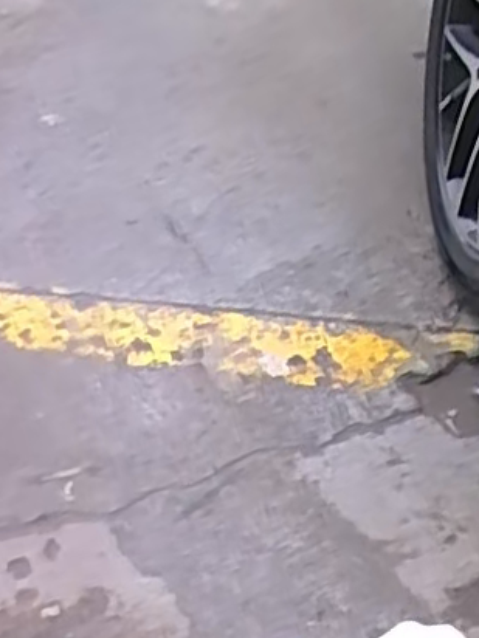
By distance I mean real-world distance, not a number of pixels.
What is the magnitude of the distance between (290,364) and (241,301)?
143 mm

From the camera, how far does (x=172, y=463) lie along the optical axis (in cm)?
103.3

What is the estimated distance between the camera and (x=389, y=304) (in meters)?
1.275

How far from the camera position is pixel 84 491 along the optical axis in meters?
1.002

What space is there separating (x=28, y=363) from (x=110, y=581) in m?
0.355

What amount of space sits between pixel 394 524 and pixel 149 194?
2.414ft

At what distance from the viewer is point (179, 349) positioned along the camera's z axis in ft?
3.881

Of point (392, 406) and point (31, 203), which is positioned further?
point (31, 203)

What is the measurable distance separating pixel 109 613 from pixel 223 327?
0.452 metres

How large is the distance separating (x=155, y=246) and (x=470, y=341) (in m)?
0.479

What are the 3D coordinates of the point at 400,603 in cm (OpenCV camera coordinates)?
(16.9, 29.8, 89.7)

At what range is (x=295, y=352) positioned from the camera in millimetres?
1198

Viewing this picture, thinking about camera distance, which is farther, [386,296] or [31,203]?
[31,203]

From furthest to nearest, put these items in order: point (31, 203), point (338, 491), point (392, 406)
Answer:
point (31, 203)
point (392, 406)
point (338, 491)

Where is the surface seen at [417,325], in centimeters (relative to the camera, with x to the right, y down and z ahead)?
(25.0, 1.1, 124.3)

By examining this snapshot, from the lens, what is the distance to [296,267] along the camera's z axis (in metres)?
1.337

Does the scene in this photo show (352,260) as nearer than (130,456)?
No

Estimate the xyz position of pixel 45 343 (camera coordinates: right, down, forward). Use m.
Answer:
(-0.253, 0.034, 1.187)

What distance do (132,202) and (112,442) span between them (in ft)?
1.685

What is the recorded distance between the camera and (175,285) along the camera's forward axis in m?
1.270

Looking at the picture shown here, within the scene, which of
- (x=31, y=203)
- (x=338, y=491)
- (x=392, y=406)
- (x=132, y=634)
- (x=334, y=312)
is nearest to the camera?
(x=132, y=634)

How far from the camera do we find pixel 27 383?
1134 millimetres

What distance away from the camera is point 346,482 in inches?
40.10
